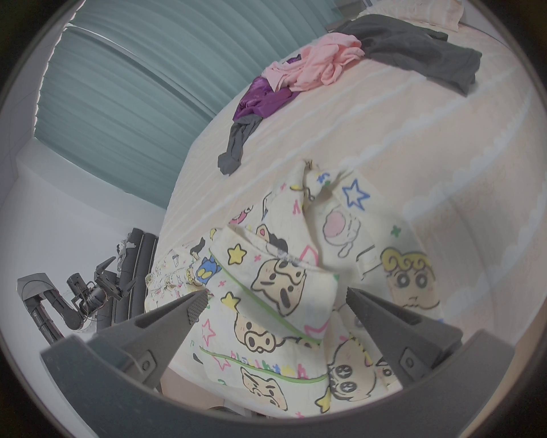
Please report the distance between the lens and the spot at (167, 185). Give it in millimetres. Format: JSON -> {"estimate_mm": 1710}
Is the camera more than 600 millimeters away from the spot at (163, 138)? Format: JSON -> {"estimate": true}
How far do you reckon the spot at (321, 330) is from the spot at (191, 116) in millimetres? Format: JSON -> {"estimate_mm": 1742}
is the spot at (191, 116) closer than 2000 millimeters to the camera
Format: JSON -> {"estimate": true}
